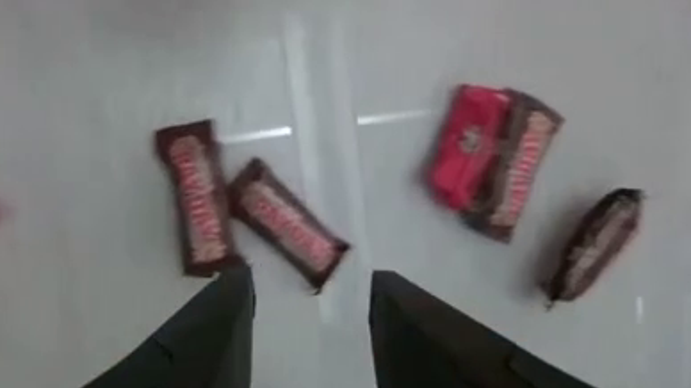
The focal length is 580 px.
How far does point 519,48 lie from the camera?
1.345ft

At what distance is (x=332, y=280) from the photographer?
14.97 inches

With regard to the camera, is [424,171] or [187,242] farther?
[424,171]

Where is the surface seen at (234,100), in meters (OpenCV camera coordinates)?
(-0.072, -0.060, 0.363)

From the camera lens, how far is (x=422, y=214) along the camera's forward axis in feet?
1.295

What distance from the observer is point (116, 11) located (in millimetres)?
343

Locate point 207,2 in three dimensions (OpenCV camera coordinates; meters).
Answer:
(-0.089, -0.122, 0.358)

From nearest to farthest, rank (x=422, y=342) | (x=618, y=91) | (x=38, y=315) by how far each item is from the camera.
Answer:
(x=422, y=342) → (x=38, y=315) → (x=618, y=91)

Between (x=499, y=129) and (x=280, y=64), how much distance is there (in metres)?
0.146

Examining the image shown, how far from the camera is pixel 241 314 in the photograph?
83 millimetres

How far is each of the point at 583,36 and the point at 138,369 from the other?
1.386ft

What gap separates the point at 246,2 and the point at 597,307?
0.316 metres

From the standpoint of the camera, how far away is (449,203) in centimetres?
38.1

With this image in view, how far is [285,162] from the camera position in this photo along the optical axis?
0.372 metres

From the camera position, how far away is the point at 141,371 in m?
0.063

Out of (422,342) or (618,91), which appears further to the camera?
(618,91)

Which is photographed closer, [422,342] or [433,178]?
[422,342]

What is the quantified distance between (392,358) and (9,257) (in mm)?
318

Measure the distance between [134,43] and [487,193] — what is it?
243 millimetres

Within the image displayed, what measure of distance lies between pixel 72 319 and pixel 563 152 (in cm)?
34.4

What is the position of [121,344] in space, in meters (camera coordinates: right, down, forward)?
(-0.141, 0.095, 0.347)

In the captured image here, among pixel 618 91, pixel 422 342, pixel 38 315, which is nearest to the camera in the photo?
pixel 422 342

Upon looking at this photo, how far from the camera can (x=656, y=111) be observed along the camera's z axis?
435mm
